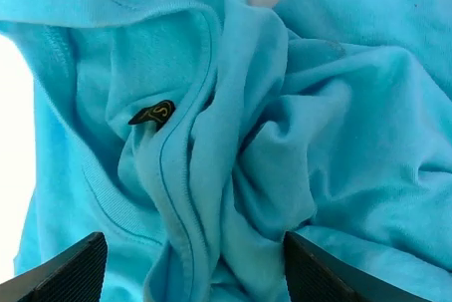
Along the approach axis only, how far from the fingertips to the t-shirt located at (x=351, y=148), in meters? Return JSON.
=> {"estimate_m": 0.04}
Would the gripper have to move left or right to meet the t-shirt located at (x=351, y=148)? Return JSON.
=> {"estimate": "right"}
